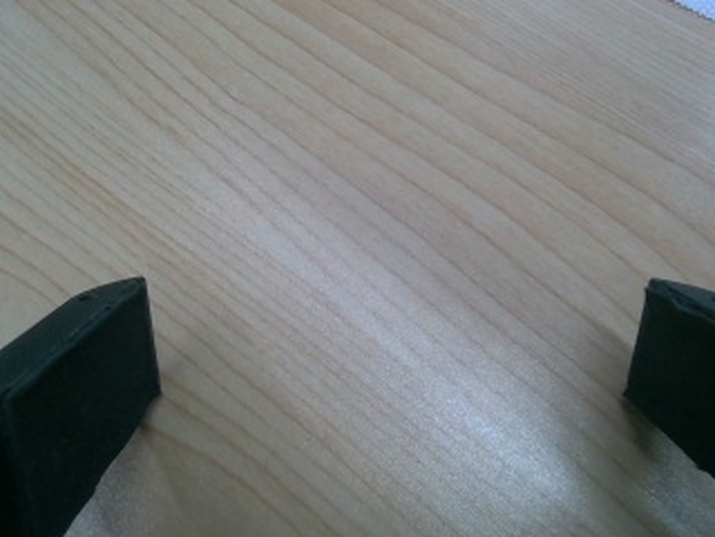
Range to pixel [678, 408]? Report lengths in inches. 3.0 in from the camera.
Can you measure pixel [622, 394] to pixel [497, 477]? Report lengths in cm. That's roughly 3.1 cm.
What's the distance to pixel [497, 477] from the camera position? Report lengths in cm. 9.1 cm.
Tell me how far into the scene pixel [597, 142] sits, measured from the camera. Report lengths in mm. It's roughly 125 mm from the lens.
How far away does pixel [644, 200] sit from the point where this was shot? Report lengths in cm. The camera is 11.8 cm from pixel [644, 200].
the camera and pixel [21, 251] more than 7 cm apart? yes
